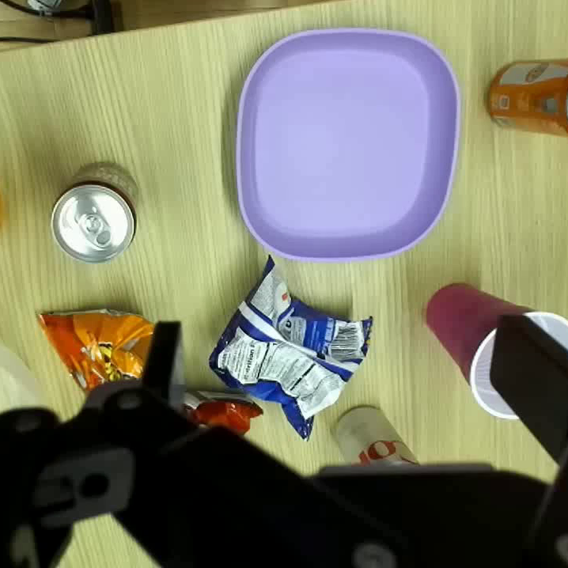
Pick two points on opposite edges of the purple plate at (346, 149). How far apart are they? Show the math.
True size ≈ 18.6 cm
Opposite edges: (236, 145), (458, 145)
Size in the image = 458 − 236 = 222 px
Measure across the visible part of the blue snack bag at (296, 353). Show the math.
True size ≈ 11.6 cm
Opposite edges: (233, 314), (346, 384)
Size in the image = √((346 − 233)² + (384 − 314)²) = 133 px
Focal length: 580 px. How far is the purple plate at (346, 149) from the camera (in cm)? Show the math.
Depth = focal length × true size / size in the image = 580 × 18.6 / 222 = 48.6 cm
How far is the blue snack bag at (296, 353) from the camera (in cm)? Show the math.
Depth = focal length × true size / size in the image = 580 × 11.6 / 133 = 50.6 cm
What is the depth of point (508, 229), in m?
0.541
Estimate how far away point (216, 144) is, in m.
0.482
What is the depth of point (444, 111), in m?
0.480
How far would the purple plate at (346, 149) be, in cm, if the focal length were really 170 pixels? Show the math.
Depth = focal length × true size / size in the image = 170 × 18.6 / 222 = 14.2 cm
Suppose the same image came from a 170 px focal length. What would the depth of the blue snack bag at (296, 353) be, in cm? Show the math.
Depth = focal length × true size / size in the image = 170 × 11.6 / 133 = 14.8 cm
